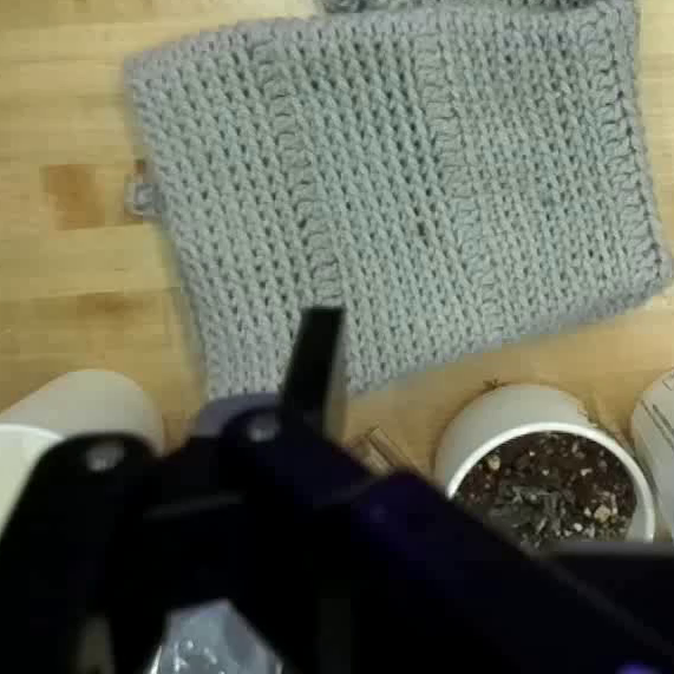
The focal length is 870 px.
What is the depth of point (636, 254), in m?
0.338
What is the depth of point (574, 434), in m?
0.329
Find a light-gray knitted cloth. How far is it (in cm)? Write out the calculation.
Location: (397, 146)
Endpoints: (133, 185), (636, 30)
Apparent span = sqrt((636 - 133)**2 + (185 - 30)**2) = 526 px
True span ~ 20.4 cm
Distance = focal length * true span / apparent span = 870 * 20.4 / 526 = 33.7 cm
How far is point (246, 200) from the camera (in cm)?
33.4
